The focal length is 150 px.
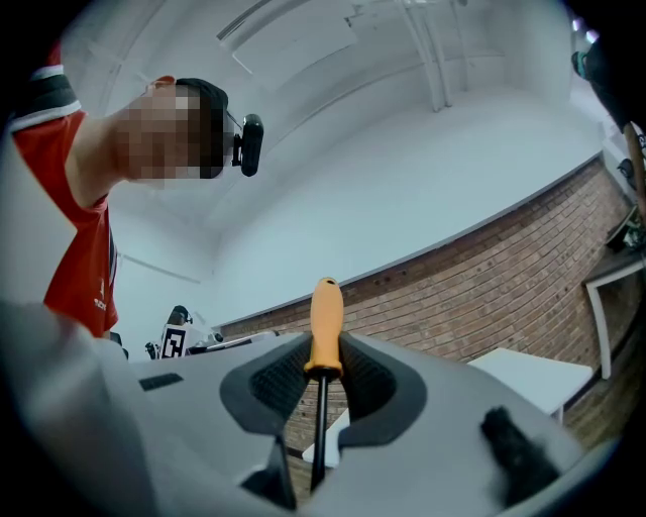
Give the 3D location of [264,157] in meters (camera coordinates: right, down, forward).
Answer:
(-0.810, -1.372, 1.749)

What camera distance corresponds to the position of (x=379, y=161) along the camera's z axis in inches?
48.78

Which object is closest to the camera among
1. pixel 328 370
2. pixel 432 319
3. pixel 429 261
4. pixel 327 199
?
pixel 328 370

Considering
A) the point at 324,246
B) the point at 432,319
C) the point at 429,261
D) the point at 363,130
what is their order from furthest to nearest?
1. the point at 363,130
2. the point at 324,246
3. the point at 429,261
4. the point at 432,319

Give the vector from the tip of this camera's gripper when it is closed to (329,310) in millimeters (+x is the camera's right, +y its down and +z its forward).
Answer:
(10, -13, 6)

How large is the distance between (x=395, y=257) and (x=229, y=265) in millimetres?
2146

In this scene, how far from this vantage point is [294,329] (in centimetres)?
123.4

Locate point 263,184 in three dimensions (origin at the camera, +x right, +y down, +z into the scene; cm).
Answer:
(-91.7, -111.7, 205.9)

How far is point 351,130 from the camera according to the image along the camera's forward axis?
1.62 m

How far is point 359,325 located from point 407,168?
128.3cm

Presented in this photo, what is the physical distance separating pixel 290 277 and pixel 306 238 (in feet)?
1.21

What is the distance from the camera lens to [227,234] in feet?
8.16

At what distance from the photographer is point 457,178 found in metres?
0.80

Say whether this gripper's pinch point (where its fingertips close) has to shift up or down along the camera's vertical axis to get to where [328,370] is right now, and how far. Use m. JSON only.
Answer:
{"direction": "down", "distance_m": 0.021}

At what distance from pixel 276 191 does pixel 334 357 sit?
231.3 centimetres

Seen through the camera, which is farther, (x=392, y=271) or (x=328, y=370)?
(x=392, y=271)

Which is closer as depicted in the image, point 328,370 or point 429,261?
point 328,370

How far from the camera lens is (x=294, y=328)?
1239 millimetres

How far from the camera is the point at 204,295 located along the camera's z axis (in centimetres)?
200.0

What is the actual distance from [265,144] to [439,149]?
76.53 inches

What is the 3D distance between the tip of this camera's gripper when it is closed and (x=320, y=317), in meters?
0.01

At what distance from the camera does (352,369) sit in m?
0.08

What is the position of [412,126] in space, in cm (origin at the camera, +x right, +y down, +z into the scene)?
(92.6, -140.2, 117.7)

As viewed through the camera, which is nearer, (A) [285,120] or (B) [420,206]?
(B) [420,206]

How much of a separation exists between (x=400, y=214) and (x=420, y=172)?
1.433ft

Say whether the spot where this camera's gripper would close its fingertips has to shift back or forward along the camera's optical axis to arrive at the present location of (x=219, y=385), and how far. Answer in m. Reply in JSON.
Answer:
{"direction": "back", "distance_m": 0.067}

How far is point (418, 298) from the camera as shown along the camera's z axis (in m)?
0.84
